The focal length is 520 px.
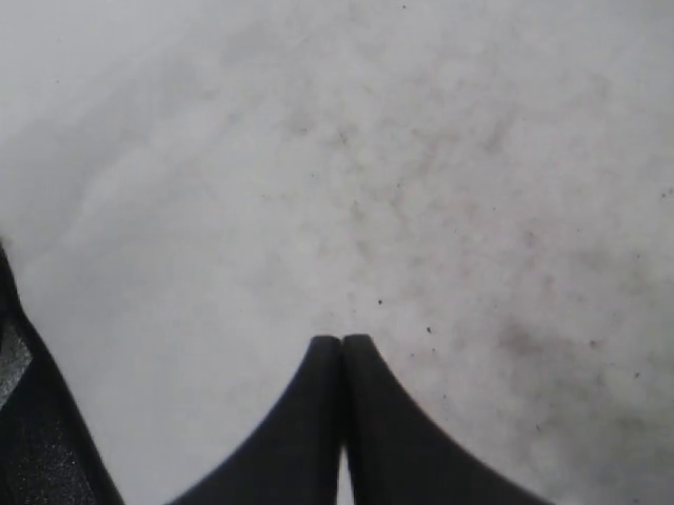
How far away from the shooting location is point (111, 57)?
0.371 meters

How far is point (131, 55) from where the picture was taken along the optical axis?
36.3 centimetres

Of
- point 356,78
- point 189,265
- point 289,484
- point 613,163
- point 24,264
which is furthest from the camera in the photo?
point 24,264

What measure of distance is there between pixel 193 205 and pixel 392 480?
286 millimetres

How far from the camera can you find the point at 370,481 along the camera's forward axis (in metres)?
0.066

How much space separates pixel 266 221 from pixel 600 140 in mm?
180

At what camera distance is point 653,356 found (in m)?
0.223

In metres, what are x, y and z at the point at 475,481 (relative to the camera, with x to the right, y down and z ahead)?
(0.017, 0.031, 0.064)

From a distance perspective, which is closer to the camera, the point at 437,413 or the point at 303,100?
the point at 437,413

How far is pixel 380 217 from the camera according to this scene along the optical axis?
279 mm

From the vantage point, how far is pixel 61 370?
14.04 inches

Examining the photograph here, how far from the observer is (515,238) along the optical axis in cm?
25.0

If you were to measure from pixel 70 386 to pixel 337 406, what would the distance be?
32.2 centimetres

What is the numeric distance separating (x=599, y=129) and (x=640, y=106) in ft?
0.062

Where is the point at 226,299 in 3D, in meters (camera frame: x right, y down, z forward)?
(-0.067, 0.042, 0.311)

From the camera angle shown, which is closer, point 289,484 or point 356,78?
point 289,484

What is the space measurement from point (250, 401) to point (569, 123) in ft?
0.736

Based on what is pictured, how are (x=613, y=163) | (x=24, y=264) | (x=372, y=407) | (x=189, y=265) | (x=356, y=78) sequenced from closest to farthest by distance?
(x=372, y=407) < (x=613, y=163) < (x=356, y=78) < (x=189, y=265) < (x=24, y=264)

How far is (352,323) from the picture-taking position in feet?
0.915

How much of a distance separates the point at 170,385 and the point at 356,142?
18.7cm

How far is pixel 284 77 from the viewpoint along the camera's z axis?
1.025ft

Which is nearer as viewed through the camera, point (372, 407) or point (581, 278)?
point (372, 407)

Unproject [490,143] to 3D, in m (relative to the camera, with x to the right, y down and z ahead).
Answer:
(0.076, -0.043, 0.260)
